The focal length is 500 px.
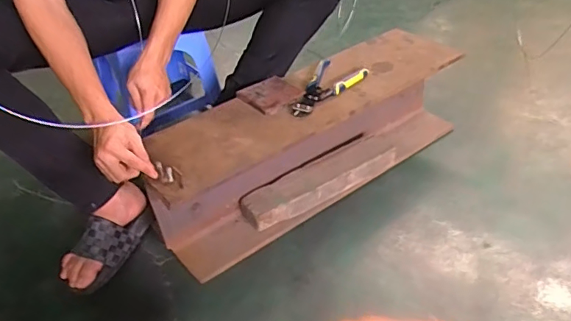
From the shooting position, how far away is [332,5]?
976 millimetres

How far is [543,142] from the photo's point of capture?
3.814 feet

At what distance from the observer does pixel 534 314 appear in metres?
0.797

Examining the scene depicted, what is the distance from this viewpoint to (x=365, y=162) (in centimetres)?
103.6

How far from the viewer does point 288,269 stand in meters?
0.888

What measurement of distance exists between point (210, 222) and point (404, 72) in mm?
501

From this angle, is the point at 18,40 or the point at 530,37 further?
the point at 530,37

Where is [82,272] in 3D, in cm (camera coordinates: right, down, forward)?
(-36.4, 20.1, 89.4)

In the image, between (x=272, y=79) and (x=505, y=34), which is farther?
(x=505, y=34)

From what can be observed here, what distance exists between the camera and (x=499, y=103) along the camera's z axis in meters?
1.284

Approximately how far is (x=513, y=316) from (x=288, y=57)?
2.096 feet

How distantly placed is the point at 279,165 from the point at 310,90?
0.172 meters

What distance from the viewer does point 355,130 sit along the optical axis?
1149 mm

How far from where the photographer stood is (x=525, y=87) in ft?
4.361

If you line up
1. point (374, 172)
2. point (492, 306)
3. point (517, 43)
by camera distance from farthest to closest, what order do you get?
point (517, 43) → point (374, 172) → point (492, 306)

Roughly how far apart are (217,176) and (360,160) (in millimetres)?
347

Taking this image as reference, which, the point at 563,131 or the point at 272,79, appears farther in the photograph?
the point at 563,131

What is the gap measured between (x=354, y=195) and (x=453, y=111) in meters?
0.404

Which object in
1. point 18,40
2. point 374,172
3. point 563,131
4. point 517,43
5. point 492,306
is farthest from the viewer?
point 517,43

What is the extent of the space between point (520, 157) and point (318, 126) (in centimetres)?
52.2

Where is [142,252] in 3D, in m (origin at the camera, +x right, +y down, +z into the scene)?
(-0.279, 0.180, 0.973)

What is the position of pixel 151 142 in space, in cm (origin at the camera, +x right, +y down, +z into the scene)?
(-24.5, -3.3, 91.2)

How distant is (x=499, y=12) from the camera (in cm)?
169.1
